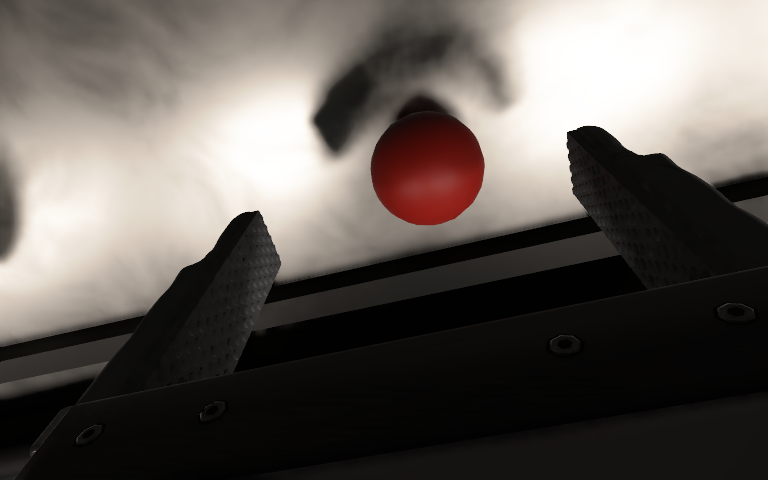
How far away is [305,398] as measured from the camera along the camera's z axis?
0.234 ft

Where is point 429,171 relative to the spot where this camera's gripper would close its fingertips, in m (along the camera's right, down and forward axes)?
(0.007, -0.013, 0.015)

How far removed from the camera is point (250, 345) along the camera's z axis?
0.33 metres

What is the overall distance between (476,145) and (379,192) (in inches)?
1.76

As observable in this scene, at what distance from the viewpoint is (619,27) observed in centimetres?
21.7

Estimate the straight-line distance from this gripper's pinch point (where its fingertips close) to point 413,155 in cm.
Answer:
2.6

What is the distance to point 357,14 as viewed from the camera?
0.718ft

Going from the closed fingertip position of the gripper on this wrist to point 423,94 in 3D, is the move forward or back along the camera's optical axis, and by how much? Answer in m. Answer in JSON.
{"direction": "forward", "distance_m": 0.048}

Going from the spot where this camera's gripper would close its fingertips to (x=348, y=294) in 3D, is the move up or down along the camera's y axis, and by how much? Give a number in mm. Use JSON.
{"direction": "down", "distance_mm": 42}

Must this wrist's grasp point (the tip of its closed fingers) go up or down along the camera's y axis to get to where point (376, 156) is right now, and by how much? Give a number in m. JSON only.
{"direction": "up", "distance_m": 0.021}

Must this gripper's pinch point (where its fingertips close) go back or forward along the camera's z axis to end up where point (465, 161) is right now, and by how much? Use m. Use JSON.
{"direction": "forward", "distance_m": 0.019}

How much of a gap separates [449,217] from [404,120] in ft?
0.15

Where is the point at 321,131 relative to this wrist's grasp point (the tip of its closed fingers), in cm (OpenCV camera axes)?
(-4.0, -3.8, 5.8)

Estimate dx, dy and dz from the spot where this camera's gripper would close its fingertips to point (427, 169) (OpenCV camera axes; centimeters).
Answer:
(0.6, -1.4, 1.5)

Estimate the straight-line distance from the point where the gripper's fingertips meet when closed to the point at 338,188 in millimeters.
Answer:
80

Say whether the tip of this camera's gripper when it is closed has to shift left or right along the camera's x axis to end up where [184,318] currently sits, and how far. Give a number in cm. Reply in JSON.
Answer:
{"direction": "left", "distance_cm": 6.1}

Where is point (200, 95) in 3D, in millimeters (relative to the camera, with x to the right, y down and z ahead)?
(-86, -67, 238)

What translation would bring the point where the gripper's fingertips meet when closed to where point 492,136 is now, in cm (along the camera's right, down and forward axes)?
(4.1, -3.5, 5.6)

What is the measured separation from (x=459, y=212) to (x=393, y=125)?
0.05 m

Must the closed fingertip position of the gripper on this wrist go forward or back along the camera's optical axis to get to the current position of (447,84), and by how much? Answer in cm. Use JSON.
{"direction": "forward", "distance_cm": 4.6}
